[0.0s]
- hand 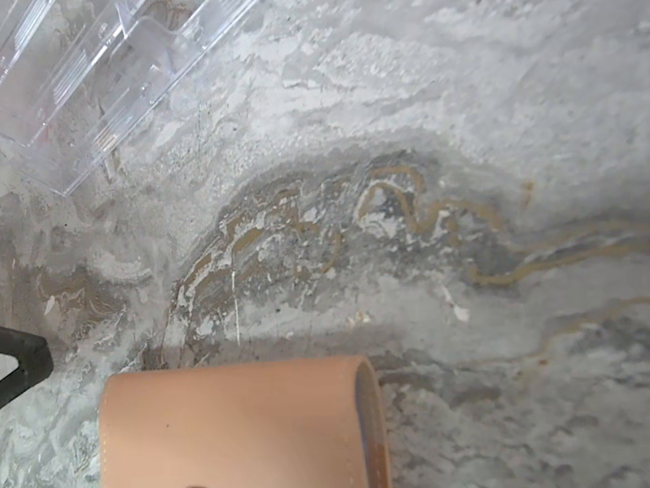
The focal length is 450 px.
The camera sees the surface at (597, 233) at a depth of 12.4 cm.
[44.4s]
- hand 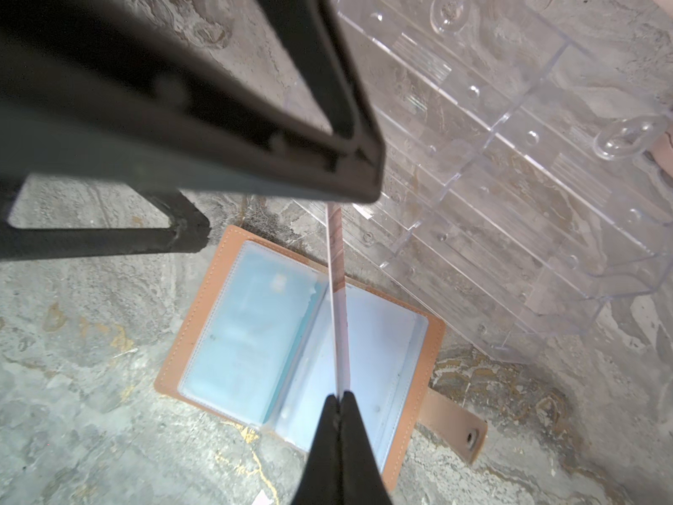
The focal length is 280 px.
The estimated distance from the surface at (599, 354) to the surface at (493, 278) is 9.0 cm.
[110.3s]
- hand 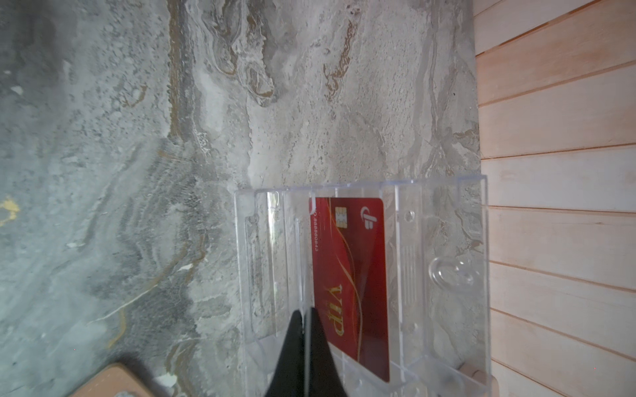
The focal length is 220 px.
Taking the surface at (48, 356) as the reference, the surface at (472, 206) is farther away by 17.6 cm.
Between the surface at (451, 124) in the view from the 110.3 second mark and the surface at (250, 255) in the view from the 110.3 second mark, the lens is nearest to the surface at (250, 255) in the view from the 110.3 second mark.
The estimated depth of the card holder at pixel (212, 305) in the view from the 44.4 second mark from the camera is 18.3 cm.
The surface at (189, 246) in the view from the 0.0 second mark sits 18.2 cm from the camera.
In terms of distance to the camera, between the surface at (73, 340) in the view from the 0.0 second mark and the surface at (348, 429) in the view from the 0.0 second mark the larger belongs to the surface at (73, 340) in the view from the 0.0 second mark.
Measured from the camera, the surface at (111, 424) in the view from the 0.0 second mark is 13.8 cm away.
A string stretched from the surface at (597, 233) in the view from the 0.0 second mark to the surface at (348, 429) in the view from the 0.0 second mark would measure 6.9 cm.
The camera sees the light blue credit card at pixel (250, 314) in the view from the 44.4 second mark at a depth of 17.9 cm.
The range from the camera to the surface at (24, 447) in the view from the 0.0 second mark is 20.8 cm.
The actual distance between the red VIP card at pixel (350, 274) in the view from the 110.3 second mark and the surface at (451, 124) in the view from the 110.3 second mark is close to 23.4 cm.
